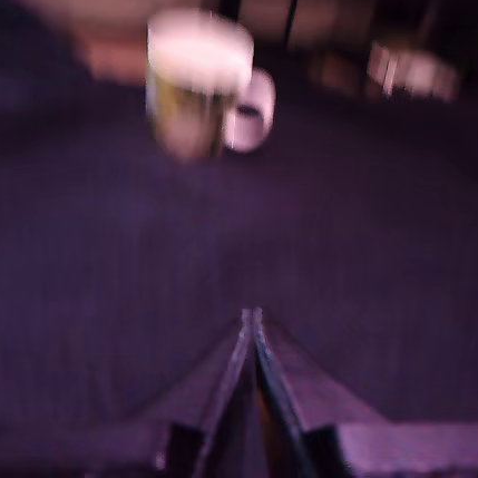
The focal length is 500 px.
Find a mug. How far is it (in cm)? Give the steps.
Position in the image: (208, 104)
Edge pixels: (146, 84), (273, 84)
Size in the image = 273 - 146 = 127 px
Real size: about 10.0 cm
Depth = focal length * real size / size in the image = 500 * 10.0 / 127 = 39.4 cm
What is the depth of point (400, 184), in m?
0.417
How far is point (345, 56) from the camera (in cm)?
64.0
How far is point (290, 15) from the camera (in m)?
0.698
